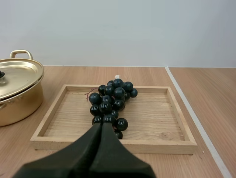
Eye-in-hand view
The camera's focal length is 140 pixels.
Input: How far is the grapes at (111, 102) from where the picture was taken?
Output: ~10.1 inches
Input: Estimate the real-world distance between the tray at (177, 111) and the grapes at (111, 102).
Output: ~5.2 inches
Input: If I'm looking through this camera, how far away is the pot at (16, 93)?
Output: ~9.6 inches
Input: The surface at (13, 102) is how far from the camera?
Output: ~9.8 inches
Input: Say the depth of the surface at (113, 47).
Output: ~17.7 inches
